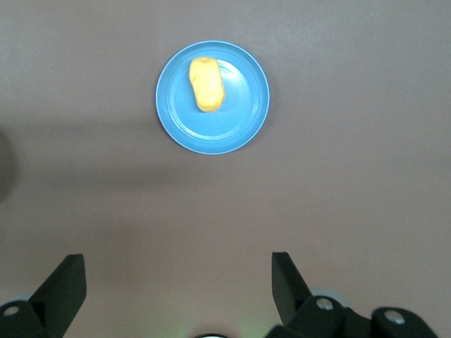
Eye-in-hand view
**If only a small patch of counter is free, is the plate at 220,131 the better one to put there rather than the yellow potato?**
no

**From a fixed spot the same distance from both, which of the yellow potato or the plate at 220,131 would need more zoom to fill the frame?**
the yellow potato

